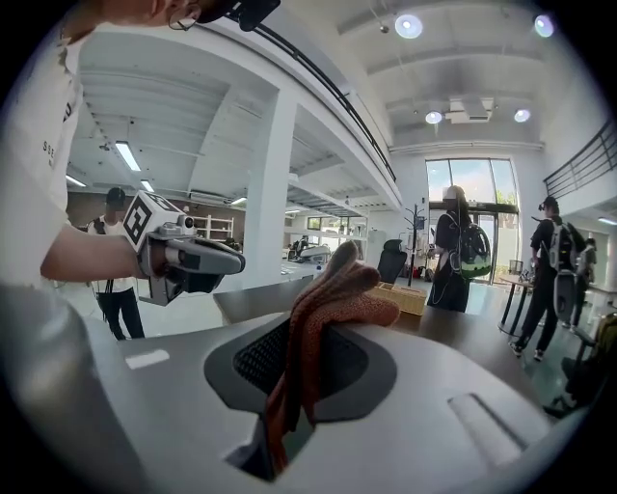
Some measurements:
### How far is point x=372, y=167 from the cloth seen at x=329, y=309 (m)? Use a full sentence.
Going straight from point x=372, y=167 to the cloth seen at x=329, y=309 covers 3.20 m.

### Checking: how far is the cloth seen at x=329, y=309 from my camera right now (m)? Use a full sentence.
The distance from the camera to the cloth seen at x=329, y=309 is 0.08 m.

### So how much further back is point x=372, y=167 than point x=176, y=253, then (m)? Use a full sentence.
The depth offset of point x=372, y=167 relative to point x=176, y=253 is 2.44 m.

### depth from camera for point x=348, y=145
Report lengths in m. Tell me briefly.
The camera's distance to point x=348, y=145 comes out to 1.85 m.

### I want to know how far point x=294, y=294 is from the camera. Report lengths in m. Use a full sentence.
As far as I can tell, point x=294, y=294 is 0.78 m from the camera.

